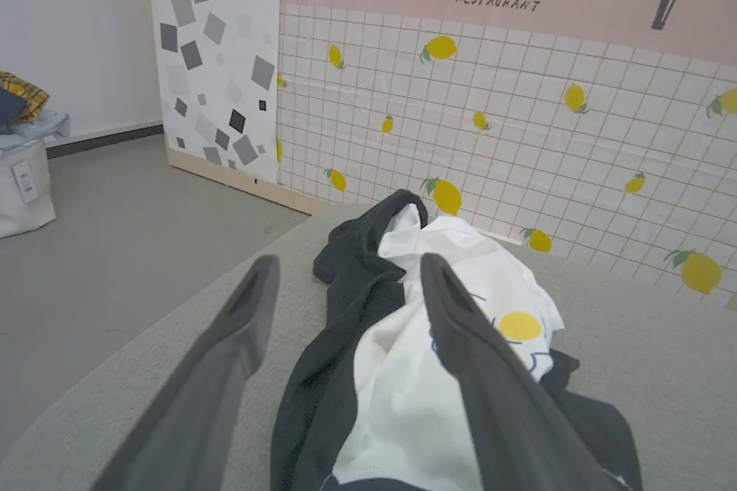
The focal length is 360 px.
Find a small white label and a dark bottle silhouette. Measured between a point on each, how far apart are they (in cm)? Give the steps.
Small white label: at (22, 169), depth ≈ 102.0 cm
Dark bottle silhouette: at (659, 18), depth ≈ 66.1 cm
Difference across the image ≈ 153.7 cm
Depth difference = 102.0 − 66.1 = 35.9 cm
Straight-line distance = √(difference across the image² + depth difference²) = √(153.7² + 35.9²) = 157.8 cm
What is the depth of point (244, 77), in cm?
116.7
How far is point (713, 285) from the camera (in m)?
0.785
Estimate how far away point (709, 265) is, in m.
0.774
